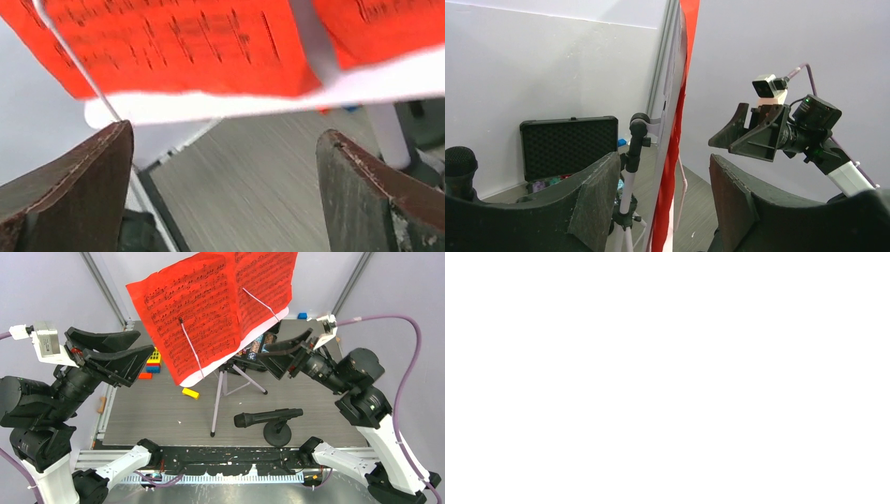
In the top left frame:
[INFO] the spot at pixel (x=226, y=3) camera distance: 21.1 centimetres
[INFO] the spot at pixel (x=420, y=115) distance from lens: 69.8 centimetres
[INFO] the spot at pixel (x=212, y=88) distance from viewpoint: 25.5 centimetres
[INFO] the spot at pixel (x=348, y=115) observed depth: 79.3 centimetres
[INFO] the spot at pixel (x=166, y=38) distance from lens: 24.7 centimetres
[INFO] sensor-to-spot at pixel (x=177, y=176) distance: 88.2 centimetres
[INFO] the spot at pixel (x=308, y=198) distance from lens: 72.0 centimetres
